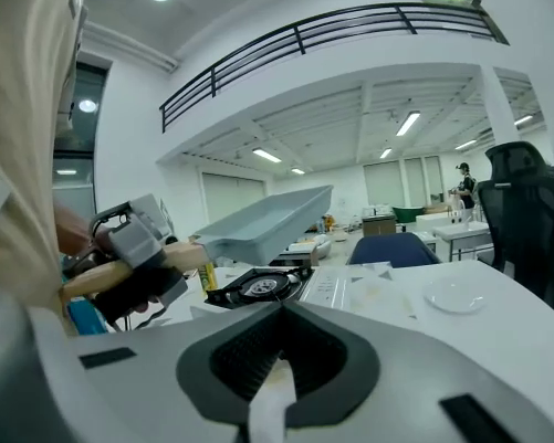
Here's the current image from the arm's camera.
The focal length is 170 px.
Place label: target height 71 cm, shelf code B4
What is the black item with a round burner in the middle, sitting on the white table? It is a portable gas stove.
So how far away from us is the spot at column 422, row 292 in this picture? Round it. about 0.3 metres
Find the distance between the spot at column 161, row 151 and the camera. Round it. about 2.7 metres
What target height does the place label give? 71 cm
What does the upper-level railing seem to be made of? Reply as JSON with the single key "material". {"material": "metal"}
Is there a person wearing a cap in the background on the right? Yes, a person in a dark cap is standing in the background on the right.
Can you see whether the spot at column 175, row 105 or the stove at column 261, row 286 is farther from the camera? the spot at column 175, row 105
